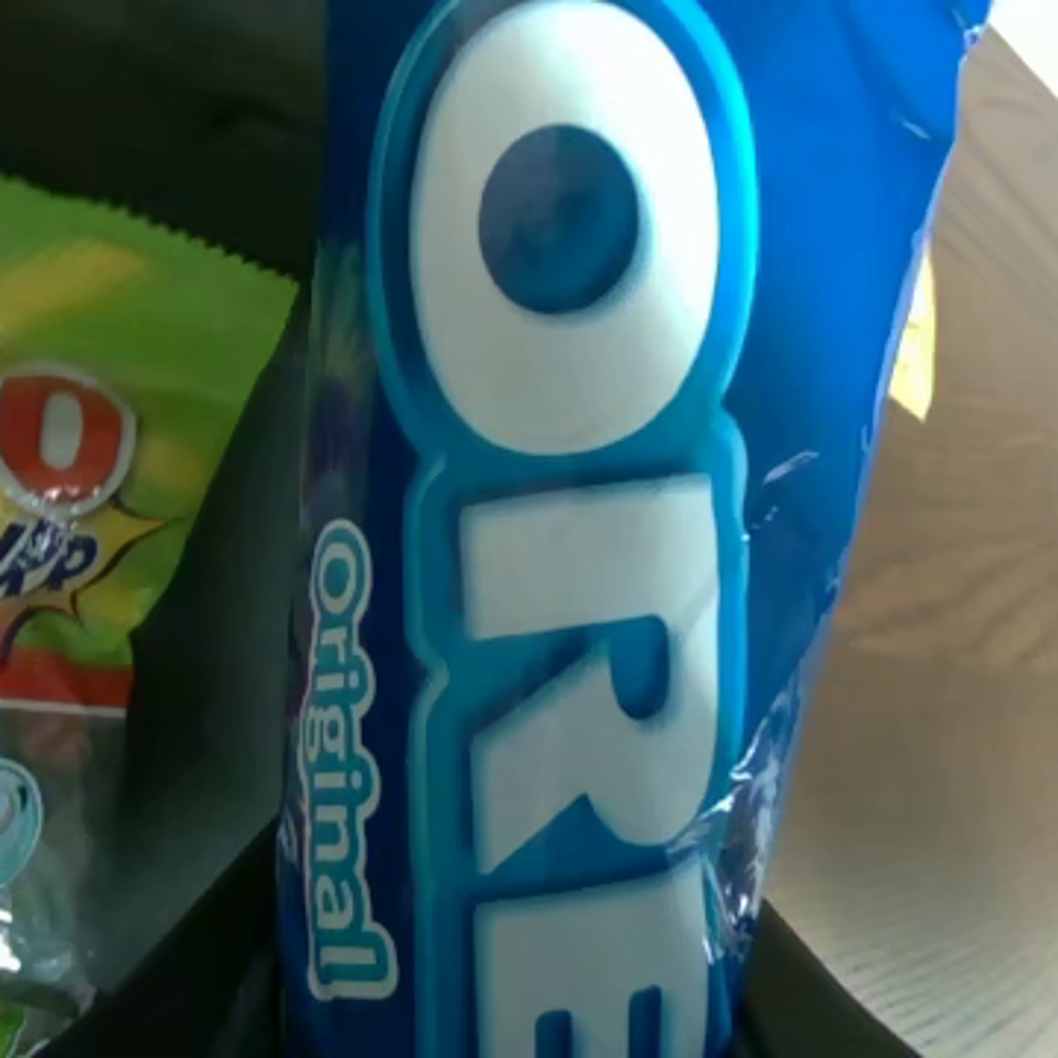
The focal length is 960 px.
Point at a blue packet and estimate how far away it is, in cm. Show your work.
Position in the image: (633, 174)
Edge pixels: (302, 507), (848, 540)
Apparent size = √((848 − 302)² + (540 − 507)²) = 547 px
Actual size ≈ 3.9 cm
Depth = focal length × actual size ÷ apparent size = 960 × 3.9 ÷ 547 = 6.8 cm
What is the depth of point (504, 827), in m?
0.063
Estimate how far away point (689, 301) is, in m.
0.063
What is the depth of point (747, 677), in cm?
6.5
